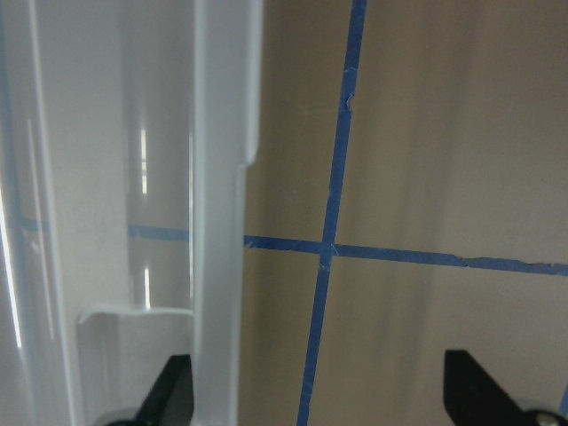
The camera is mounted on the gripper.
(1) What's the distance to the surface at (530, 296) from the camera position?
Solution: Approximately 345mm.
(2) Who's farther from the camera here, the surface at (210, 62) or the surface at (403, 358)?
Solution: The surface at (403, 358).
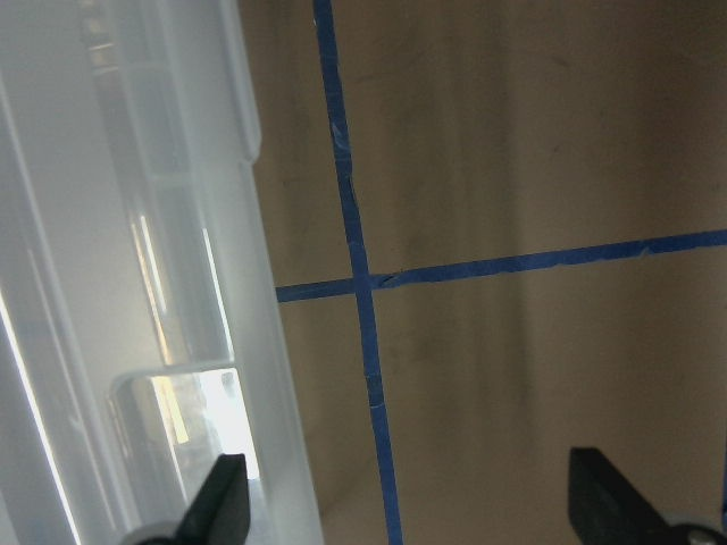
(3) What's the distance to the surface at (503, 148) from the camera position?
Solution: Approximately 309mm.
